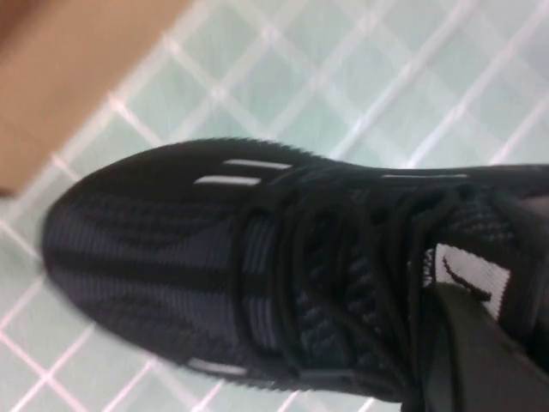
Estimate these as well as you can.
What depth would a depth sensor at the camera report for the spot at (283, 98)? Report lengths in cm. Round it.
32
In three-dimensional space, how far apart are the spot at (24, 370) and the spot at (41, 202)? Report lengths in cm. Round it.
10
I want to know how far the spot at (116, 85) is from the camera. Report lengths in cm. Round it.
31
